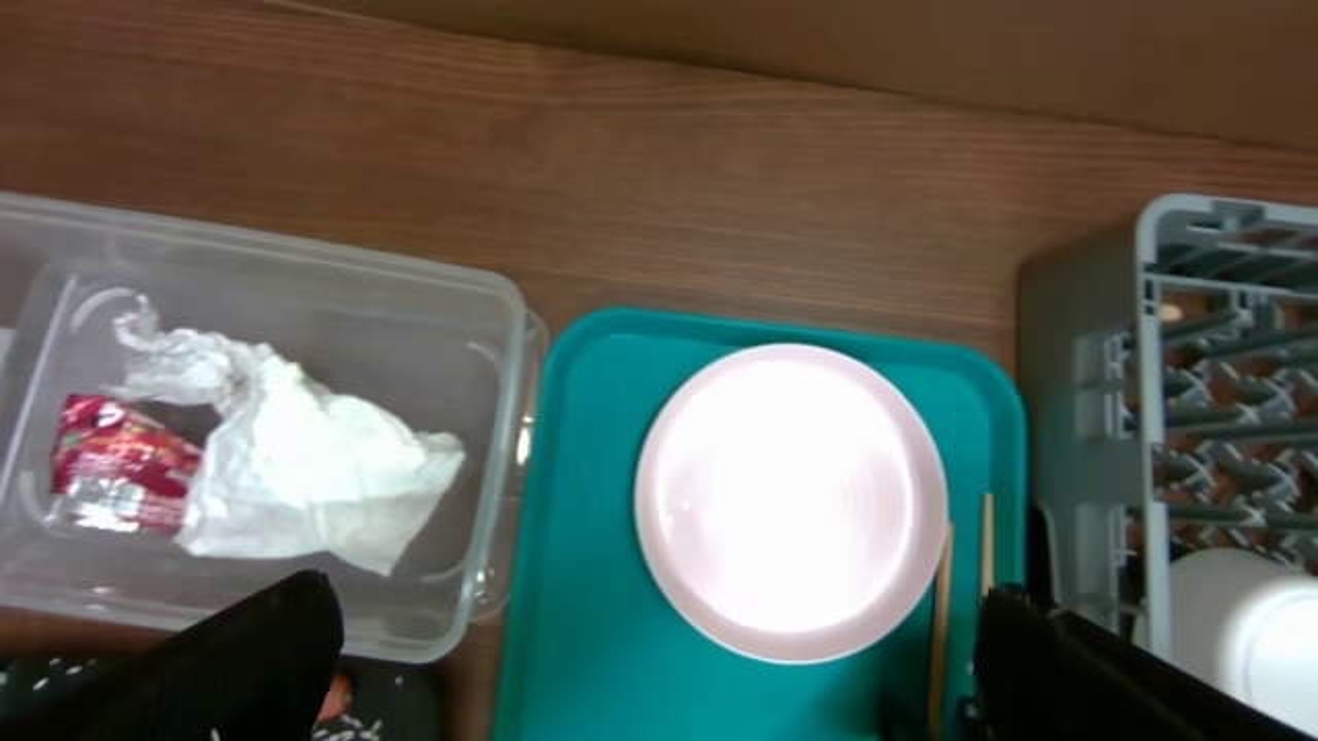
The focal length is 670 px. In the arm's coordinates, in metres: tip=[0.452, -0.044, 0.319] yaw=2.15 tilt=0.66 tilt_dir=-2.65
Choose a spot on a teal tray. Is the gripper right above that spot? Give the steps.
Teal tray: pixel (614, 676)
Spot straight below the gripper: (621, 529)
Gap right in the image ≈ -0.002 m
Gap up in the image ≈ -0.085 m
Image right, in the arm's axes = (cos(yaw), sin(yaw)) = (cos(2.15), sin(2.15)) = (-0.547, 0.837)
Image up, in the arm's axes = (-sin(yaw), cos(yaw)) = (-0.837, -0.547)
Move = gap right × image right + gap up × image up = -0.002 × (-0.547, 0.837) + (-0.085) × (-0.837, -0.547) = (0.072, 0.045) m
Goal = tip + move = (0.452, -0.044) + (0.072, 0.045) = (0.524, 0.001) m
Length of the move = √(0.072² + 0.045²) = 0.085 m
Lined up (within 0.02 m)? 0.085 ≥ 0.02, so no
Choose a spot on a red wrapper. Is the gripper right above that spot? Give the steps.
Red wrapper: pixel (126, 464)
Spot straight below the gripper: (621, 529)
Gap right in the image ≈ -0.276 m
Gap up in the image ≈ 0.033 m
Image right, in the arm's axes = (cos(yaw), sin(yaw)) = (cos(2.15), sin(2.15)) = (-0.547, 0.837)
Image up, in the arm's axes = (-sin(yaw), cos(yaw)) = (-0.837, -0.547)
Move = gap right × image right + gap up × image up = -0.276 × (-0.547, 0.837) + 0.033 × (-0.837, -0.547) = (0.123, -0.249) m
Goal = tip + move = (0.452, -0.044) + (0.123, -0.249) = (0.575, -0.293) m
Length of the move = √(0.123² + (-0.249)²) = 0.278 m
Lined up (within 0.02 m)? 0.278 ≥ 0.02, so no
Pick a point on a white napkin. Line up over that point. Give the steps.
White napkin: pixel (322, 480)
Spot straight below the gripper: (621, 529)
Gap right in the image ≈ -0.167 m
Gap up in the image ≈ 0.026 m
Image right, in the arm's axes = (cos(yaw), sin(yaw)) = (cos(2.15), sin(2.15)) = (-0.547, 0.837)
Image up, in the arm's axes = (-sin(yaw), cos(yaw)) = (-0.837, -0.547)
Move = gap right × image right + gap up × image up = -0.167 × (-0.547, 0.837) + 0.026 × (-0.837, -0.547) = (0.070, -0.154) m
Goal = tip + move = (0.452, -0.044) + (0.070, -0.154) = (0.522, -0.198) m
Length of the move = √(0.070² + (-0.154)²) = 0.169 m
Lined up to begin with (within 0.02 m)? 0.169 ≥ 0.02, so no
